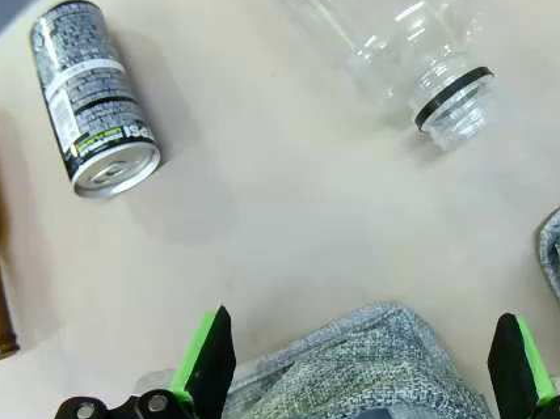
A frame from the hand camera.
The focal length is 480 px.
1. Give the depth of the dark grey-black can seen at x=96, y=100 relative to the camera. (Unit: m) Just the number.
0.231
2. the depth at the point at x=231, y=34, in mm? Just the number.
267
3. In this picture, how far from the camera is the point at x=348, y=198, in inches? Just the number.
9.5
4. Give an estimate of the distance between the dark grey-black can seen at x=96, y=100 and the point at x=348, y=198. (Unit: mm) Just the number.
141
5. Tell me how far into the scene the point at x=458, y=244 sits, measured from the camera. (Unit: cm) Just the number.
22.6
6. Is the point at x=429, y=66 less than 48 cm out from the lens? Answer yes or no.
yes
